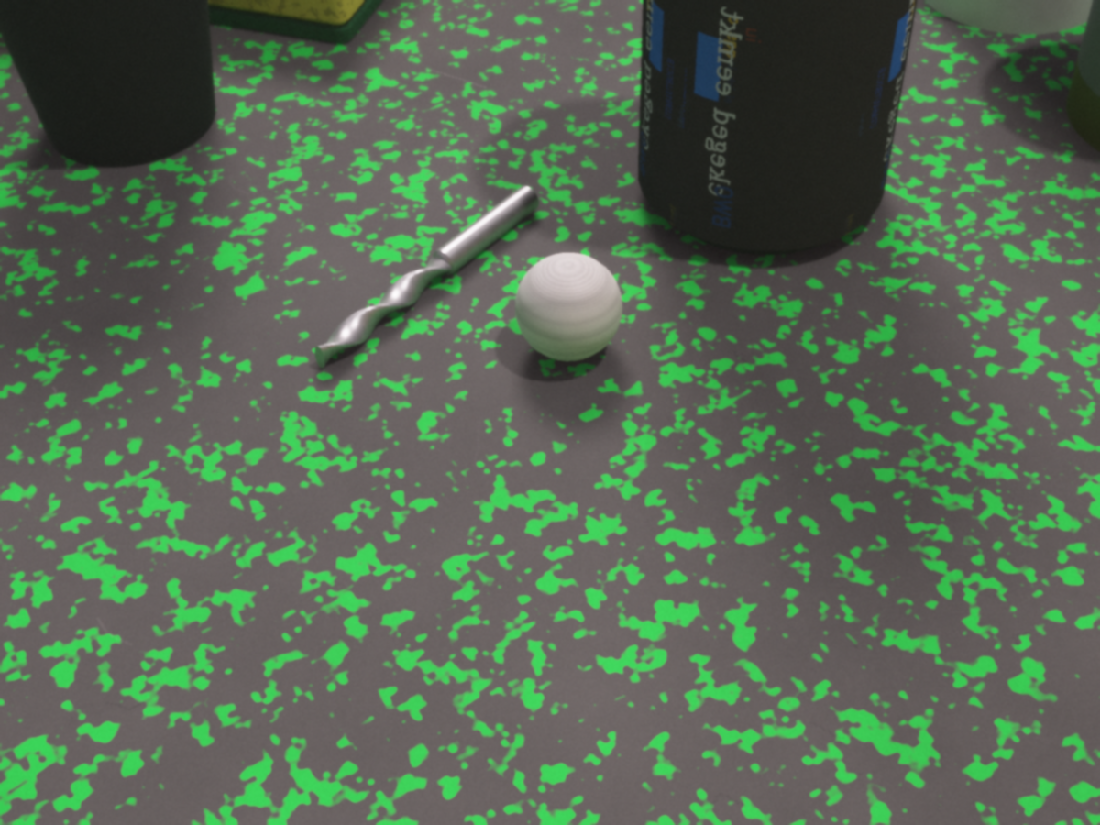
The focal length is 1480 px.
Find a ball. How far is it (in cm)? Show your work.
Location: (568, 306)
Endpoints: (568, 253), (568, 360)
Apparent size = 360 - 253 = 107 px
Physical size: about 2.5 cm
Distance from the camera = focal length * physical size / apparent size = 1480 * 2.5 / 107 = 34.6 cm
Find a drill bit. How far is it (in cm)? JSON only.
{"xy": [437, 266], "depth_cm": 37.3}
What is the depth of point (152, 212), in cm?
40.2
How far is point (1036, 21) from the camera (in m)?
0.456
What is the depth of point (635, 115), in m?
0.431
